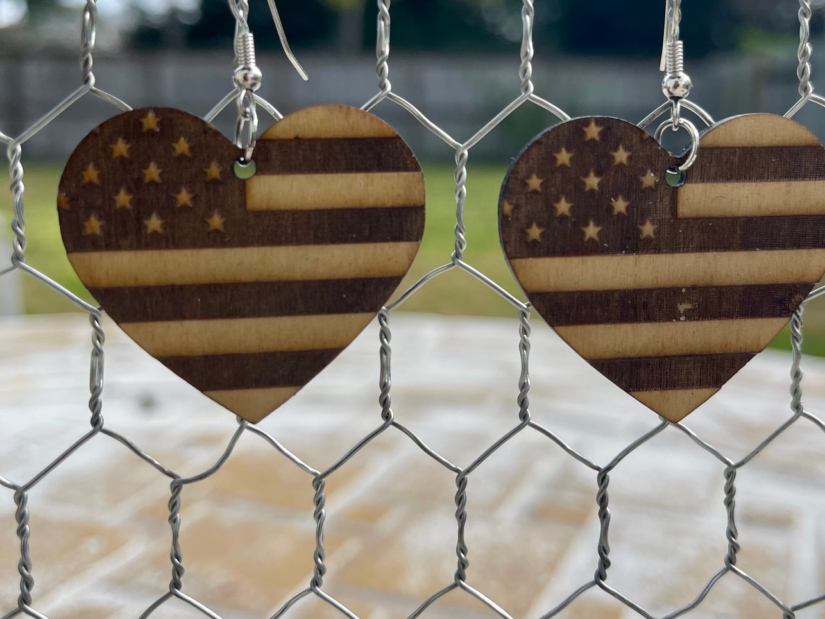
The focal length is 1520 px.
How far away from the viewer does the silver ear wire at (242,59) sit (mm)? Answer in JSON. Answer: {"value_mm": 208}
Based on this photo, what's the distance between the silver ear wire at (242,59) and the wooden heart earring at (244,231) (mm)? Answer in JSON. Answer: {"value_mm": 24}
depth from camera for the silver earring hook at (676,75)
Answer in mm. Answer in JSON. Answer: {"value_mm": 211}
